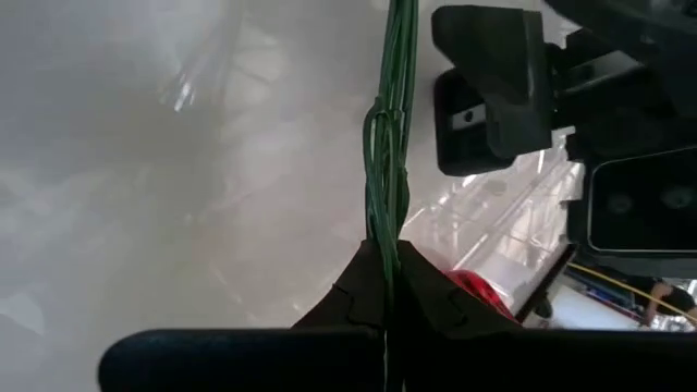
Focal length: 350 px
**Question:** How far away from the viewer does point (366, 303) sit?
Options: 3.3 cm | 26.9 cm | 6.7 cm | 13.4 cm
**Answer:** 6.7 cm

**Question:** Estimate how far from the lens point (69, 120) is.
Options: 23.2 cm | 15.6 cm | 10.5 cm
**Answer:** 10.5 cm

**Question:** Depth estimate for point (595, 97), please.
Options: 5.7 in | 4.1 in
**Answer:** 5.7 in

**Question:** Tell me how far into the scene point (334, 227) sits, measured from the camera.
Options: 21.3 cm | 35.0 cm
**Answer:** 21.3 cm

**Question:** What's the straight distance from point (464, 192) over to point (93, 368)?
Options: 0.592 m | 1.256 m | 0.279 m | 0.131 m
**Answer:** 0.279 m

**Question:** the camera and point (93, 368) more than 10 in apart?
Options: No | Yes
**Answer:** No

